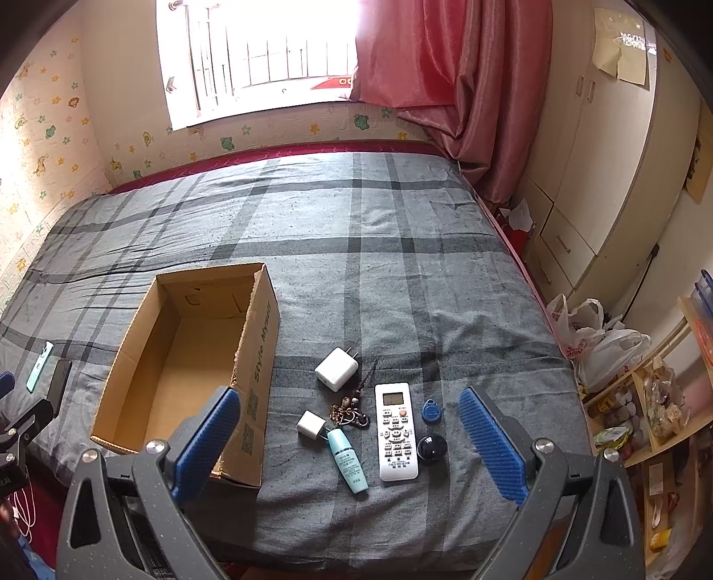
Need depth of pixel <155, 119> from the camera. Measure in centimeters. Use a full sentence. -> Along the camera's viewing axis, pixel <155, 119> is 94.1 centimeters out.
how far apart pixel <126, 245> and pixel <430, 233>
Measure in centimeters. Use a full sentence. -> The vector from pixel <126, 245> to pixel <430, 233> has a length of 92.8 centimeters.
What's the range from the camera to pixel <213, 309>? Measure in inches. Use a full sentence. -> The distance from the camera to pixel <213, 309> is 17.6 inches.
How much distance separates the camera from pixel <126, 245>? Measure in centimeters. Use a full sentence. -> Pixel <126, 245> is at a depth of 65.9 centimeters.
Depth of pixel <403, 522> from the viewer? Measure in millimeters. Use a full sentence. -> From where the picture was taken, pixel <403, 522> is about 252 millimeters away.
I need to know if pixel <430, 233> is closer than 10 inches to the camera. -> nope
